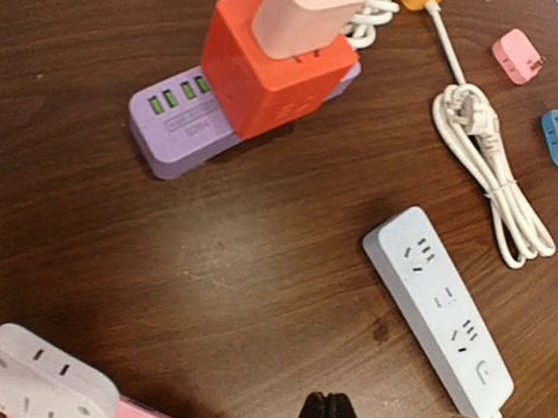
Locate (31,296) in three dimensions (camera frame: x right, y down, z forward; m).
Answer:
(-0.148, 0.052, 0.207)

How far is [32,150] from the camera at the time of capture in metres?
0.224

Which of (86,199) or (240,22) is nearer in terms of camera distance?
(240,22)

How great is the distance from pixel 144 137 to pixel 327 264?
142 mm

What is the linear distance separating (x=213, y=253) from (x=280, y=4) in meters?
0.151

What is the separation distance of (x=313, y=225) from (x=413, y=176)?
9.7 cm

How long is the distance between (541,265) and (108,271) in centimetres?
37.2

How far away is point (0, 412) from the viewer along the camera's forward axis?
0.605ft

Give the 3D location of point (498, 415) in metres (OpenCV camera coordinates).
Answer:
(0.171, 0.168, 0.260)

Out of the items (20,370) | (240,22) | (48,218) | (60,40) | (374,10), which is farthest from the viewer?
(374,10)

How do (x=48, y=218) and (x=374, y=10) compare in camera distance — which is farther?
(x=374, y=10)

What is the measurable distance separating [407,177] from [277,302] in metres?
0.141

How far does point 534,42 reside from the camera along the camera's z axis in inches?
16.41

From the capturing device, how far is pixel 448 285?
0.259 metres

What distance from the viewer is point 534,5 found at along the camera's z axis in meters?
0.446

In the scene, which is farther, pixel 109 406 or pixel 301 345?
pixel 301 345

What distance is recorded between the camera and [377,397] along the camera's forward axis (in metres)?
0.255

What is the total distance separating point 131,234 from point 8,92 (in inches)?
5.20

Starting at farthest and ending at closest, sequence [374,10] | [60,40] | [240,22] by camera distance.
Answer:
[374,10], [60,40], [240,22]

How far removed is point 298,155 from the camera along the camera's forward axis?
0.278 meters

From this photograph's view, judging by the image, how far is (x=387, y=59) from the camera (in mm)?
324

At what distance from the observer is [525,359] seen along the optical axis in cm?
30.0

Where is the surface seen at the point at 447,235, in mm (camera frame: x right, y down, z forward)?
(134, 22, 302)
